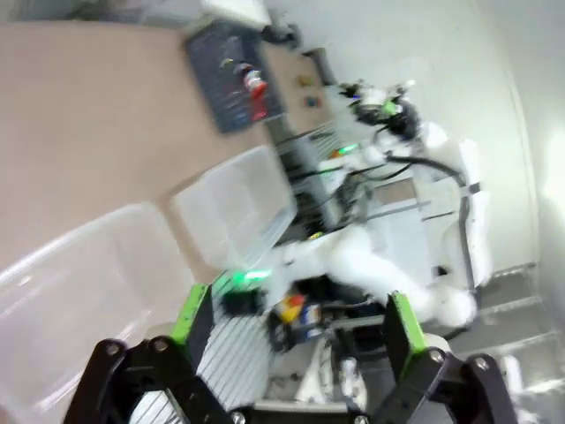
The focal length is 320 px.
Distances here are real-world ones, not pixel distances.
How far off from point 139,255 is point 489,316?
3570 mm

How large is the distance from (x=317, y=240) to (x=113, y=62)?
0.72 m

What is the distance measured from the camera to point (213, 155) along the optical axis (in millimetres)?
766

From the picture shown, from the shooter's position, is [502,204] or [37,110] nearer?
[37,110]

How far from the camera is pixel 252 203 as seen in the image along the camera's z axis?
88.0cm

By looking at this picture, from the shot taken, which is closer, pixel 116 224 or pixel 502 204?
pixel 116 224

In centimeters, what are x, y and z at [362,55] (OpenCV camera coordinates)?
(74.9, -150.9, 267.3)

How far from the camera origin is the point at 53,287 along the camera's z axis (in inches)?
14.02

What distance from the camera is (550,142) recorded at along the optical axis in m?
2.01

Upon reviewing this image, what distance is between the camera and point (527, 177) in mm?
2560

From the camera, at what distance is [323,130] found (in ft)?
7.36

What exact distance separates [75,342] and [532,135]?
134.08 inches

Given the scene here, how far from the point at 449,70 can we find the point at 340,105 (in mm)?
1121

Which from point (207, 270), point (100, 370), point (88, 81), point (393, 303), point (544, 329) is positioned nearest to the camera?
point (100, 370)

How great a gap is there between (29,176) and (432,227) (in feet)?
10.52

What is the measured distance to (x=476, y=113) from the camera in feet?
8.33

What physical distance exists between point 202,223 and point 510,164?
10.340ft

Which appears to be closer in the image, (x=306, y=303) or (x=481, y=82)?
(x=306, y=303)

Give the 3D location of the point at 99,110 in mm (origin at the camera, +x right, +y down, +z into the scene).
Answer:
(-328, -190, 488)

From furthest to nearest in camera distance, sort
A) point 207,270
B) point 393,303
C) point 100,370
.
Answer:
point 207,270, point 393,303, point 100,370

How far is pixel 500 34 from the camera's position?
209.2 cm

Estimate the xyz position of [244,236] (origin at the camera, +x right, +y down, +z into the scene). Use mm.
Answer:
(-94, 50, 806)

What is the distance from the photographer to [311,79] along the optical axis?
7.534 ft
